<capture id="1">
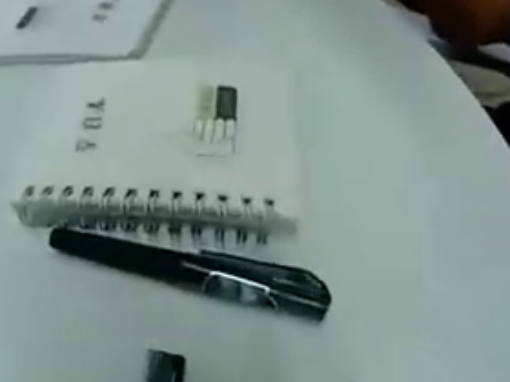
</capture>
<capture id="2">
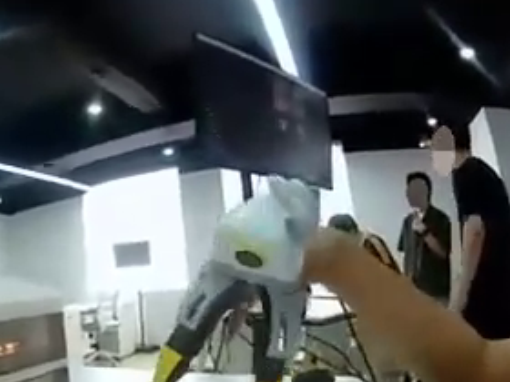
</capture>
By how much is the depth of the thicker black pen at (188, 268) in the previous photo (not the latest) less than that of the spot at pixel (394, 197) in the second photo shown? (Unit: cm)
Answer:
458.1
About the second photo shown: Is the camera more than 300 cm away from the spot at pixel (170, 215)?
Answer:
Yep
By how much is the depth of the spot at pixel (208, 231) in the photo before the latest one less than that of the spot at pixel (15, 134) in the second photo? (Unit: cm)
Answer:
364.0
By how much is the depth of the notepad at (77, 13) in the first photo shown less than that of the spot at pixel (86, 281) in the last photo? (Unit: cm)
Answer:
474.3
